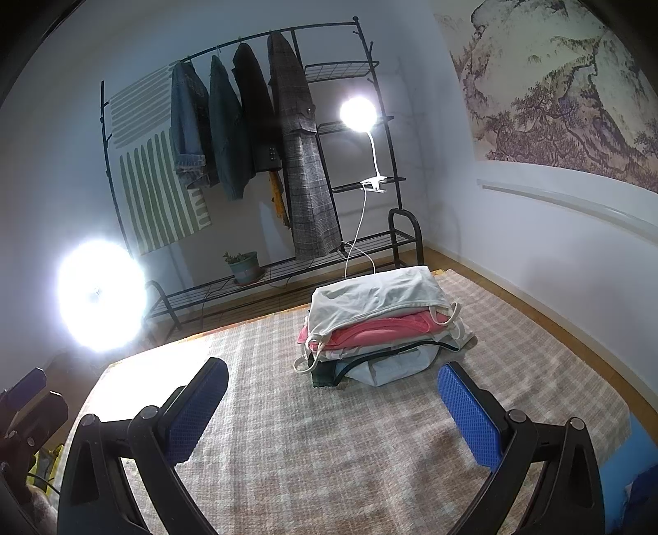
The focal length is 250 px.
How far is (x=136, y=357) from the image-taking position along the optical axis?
601 millimetres

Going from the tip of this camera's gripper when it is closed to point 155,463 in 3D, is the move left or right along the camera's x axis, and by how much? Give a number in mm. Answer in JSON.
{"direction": "left", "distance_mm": 47}

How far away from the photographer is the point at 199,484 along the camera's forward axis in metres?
0.24

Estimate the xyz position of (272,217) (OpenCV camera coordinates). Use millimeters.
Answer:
(-363, -420, 1488)

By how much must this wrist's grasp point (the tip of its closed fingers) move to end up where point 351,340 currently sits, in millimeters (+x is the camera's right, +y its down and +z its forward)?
(31, 49, 263)

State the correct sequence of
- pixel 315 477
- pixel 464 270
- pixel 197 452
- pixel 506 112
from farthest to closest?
1. pixel 464 270
2. pixel 506 112
3. pixel 197 452
4. pixel 315 477

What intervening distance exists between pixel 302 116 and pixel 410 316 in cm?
76.7

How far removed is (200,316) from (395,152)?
5.271ft

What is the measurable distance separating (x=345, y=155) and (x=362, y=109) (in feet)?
2.23

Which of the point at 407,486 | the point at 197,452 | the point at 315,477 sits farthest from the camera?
the point at 197,452

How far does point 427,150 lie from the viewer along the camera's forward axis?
134.4 cm

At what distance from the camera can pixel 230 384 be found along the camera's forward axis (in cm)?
43.9

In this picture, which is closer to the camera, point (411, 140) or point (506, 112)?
point (506, 112)

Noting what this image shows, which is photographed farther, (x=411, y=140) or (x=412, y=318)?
(x=411, y=140)

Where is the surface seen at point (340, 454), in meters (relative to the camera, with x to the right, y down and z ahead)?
(0.012, 0.220, 0.280)

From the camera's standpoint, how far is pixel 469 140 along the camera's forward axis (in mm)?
940

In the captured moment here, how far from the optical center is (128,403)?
41.6 cm

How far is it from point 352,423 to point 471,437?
290 mm

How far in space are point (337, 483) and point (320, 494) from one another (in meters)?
0.03

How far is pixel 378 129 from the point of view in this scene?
4.455 feet

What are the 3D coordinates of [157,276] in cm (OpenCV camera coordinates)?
(-118.7, -6.7, 143.9)

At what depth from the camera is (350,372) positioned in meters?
0.39

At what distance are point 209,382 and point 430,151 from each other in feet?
5.40

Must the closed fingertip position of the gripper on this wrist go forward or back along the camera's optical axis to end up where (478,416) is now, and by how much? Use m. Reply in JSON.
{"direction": "back", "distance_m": 0.061}

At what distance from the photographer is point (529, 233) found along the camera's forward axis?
31.49 inches

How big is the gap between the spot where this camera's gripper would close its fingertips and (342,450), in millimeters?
238

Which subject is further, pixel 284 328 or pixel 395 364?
pixel 284 328
